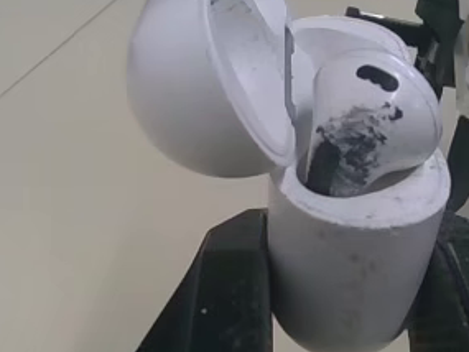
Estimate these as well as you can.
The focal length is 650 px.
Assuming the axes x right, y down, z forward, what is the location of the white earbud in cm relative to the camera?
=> 1.0, -0.6, 6.7
